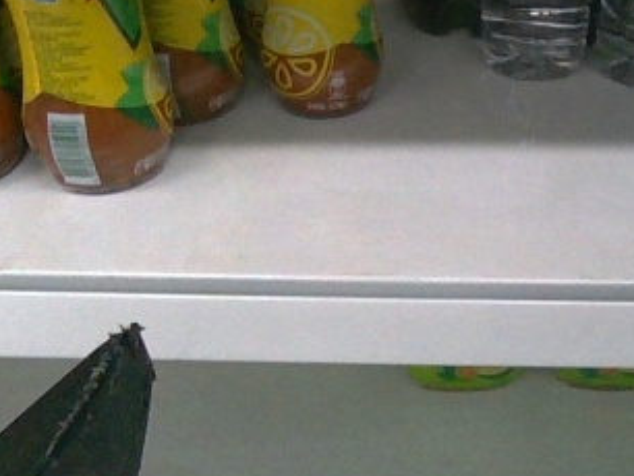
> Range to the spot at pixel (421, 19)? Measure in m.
0.554 m
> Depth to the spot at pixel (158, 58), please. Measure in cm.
40.0 cm
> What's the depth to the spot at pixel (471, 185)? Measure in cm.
39.2 cm
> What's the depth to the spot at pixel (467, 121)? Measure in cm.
44.7 cm
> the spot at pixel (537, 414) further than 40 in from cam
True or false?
False
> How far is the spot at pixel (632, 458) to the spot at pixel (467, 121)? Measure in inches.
10.9 in
